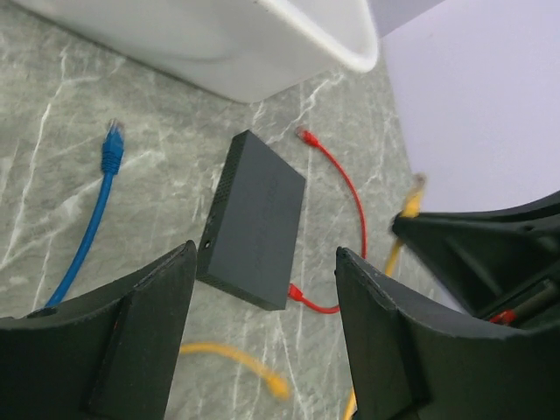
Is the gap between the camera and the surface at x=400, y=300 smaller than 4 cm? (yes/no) no
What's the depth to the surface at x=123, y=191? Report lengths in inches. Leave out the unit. 10.4
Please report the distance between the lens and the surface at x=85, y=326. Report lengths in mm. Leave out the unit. 66
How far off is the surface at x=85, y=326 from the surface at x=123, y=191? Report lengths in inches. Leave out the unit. 8.6
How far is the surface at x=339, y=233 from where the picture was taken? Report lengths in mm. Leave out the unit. 489
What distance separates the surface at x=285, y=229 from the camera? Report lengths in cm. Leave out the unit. 36.3
